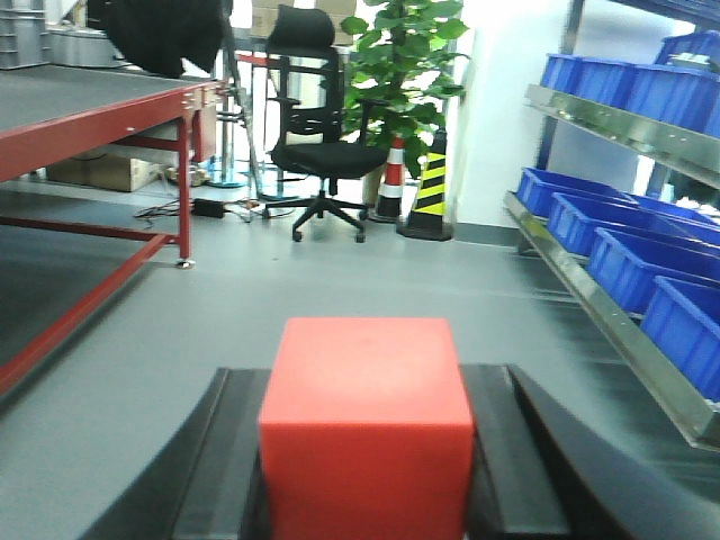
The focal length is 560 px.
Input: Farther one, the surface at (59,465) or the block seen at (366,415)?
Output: It's the surface at (59,465).
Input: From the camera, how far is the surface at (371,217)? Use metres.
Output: The camera is 3.39 m from the surface at (371,217).
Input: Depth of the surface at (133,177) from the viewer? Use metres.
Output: Around 3.43 m.
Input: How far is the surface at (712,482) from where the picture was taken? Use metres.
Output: It's 1.54 m away.
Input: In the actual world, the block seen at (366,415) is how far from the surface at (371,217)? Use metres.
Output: About 3.32 m apart.
